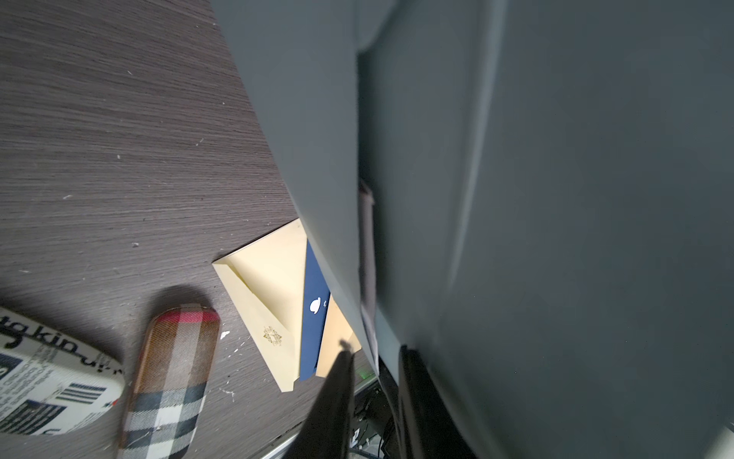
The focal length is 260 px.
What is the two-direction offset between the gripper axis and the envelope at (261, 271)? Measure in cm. 13.5 left and 10.2 down
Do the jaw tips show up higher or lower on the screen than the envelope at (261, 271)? lower
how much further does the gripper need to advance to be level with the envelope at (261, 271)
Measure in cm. 18.7
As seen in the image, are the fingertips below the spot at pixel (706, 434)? no
